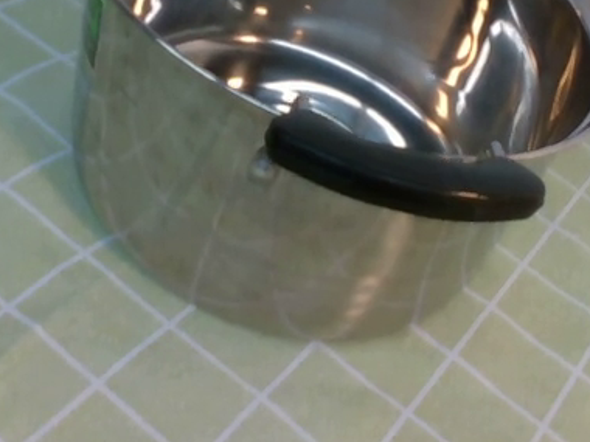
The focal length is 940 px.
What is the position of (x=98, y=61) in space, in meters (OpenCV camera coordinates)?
(-0.072, -0.059, 0.348)

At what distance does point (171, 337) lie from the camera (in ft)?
1.27

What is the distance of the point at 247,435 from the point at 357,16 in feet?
0.82

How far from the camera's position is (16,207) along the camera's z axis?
16.02 inches

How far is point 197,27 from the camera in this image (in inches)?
19.51

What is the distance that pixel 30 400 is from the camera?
1.158 feet

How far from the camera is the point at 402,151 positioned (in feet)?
0.88

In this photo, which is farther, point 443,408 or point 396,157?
point 443,408

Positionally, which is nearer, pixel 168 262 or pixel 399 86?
pixel 168 262

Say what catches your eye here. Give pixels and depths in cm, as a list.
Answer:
- pot [340,70]: 52.6 cm

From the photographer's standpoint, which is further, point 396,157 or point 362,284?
point 362,284

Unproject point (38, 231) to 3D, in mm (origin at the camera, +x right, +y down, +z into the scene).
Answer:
(-107, 4, 402)

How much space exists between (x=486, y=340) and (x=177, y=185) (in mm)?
172

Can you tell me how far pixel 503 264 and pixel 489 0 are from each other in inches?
5.25

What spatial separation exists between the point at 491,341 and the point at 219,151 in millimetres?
182

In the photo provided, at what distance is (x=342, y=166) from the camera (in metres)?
0.26

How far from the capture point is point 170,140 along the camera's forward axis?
0.33 metres

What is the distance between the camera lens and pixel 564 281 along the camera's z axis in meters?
0.47
